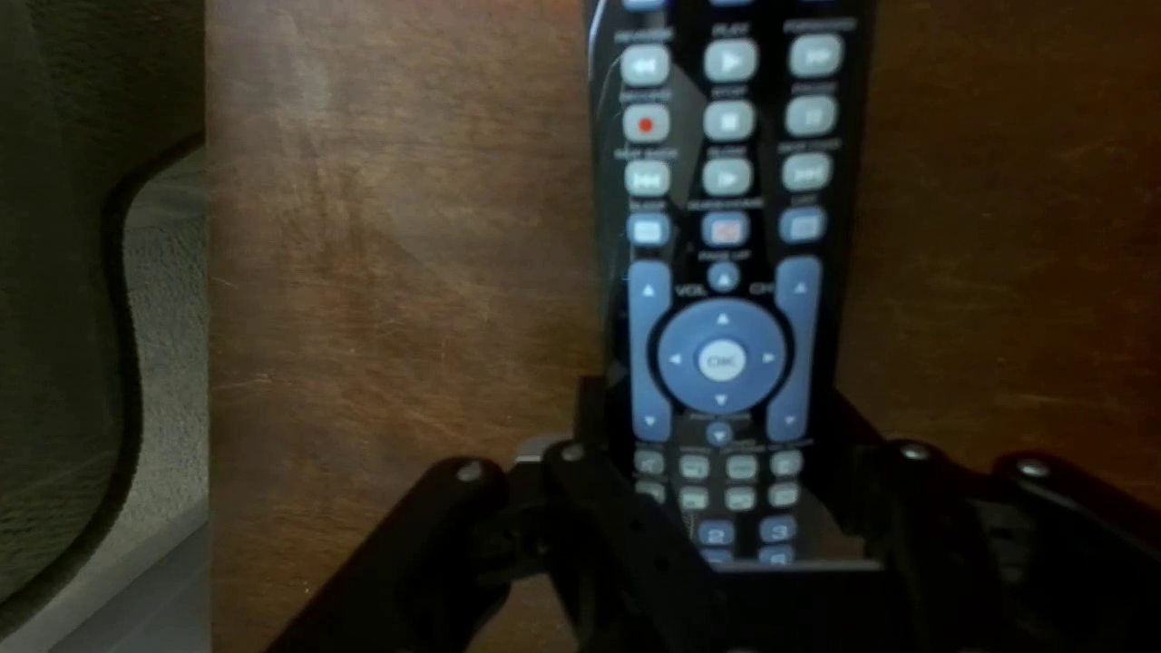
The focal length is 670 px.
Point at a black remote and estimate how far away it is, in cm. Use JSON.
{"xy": [727, 78], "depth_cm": 11.4}
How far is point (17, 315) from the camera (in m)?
0.184
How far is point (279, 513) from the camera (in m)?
0.211
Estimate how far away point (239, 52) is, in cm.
18.2
